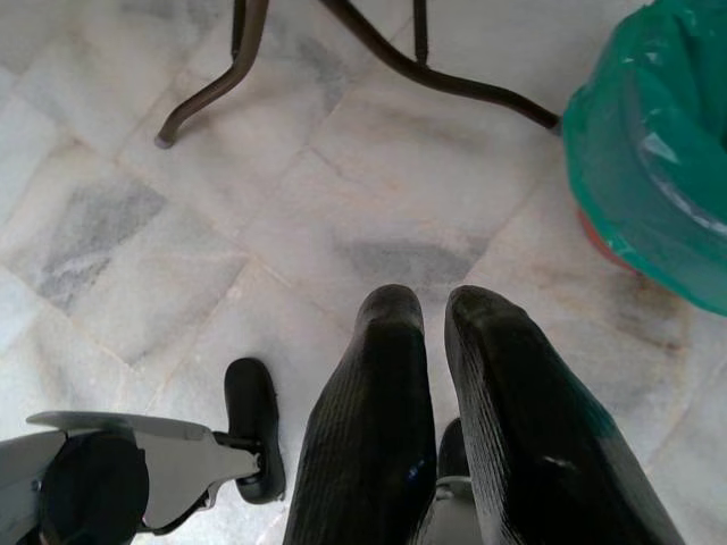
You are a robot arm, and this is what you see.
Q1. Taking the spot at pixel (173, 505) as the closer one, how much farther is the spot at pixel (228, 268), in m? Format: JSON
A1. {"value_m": 0.326}

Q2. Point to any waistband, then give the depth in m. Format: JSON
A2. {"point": null, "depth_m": null}

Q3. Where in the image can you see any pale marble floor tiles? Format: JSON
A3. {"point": [135, 228]}

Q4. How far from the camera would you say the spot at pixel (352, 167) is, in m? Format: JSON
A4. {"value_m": 0.715}

